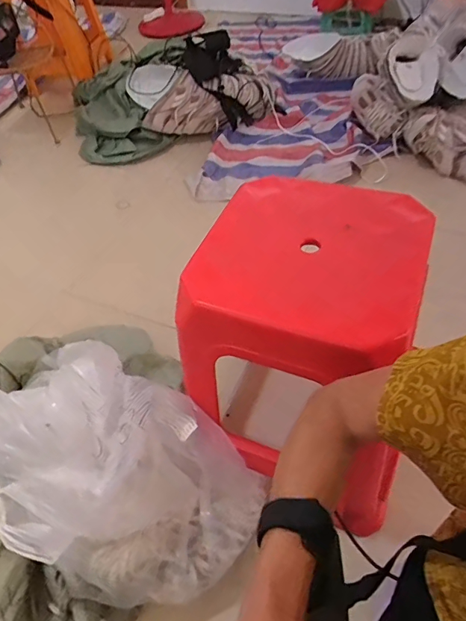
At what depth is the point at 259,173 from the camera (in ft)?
5.011

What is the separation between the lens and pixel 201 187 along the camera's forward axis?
156.3cm

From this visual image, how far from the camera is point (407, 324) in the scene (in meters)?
0.488

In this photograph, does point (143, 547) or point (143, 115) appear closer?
point (143, 547)

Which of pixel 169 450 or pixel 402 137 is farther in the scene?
pixel 402 137

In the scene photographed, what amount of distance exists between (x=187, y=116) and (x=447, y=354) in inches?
66.72

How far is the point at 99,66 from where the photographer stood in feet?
7.364

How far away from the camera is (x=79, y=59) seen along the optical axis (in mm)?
2160

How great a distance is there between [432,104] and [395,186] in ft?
0.881

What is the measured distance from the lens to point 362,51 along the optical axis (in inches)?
71.59

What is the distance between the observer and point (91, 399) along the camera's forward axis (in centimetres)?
65.1

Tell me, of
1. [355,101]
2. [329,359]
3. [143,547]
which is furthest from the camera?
[355,101]

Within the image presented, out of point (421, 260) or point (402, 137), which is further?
point (402, 137)

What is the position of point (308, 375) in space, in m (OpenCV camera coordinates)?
(0.094, 0.080, 0.538)

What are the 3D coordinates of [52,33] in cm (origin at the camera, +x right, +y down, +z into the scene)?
(-87.0, -133.8, 208.2)

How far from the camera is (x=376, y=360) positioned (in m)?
0.481

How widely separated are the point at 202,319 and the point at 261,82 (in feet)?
5.225

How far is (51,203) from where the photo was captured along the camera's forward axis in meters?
1.541

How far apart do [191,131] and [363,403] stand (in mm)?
1670

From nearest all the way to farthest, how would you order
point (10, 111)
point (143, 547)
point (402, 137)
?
point (143, 547) → point (402, 137) → point (10, 111)

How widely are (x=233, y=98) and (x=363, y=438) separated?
1.661 metres

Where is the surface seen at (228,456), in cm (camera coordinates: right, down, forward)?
(-0.8, 24.7, 72.9)

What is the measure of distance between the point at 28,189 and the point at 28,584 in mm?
1406
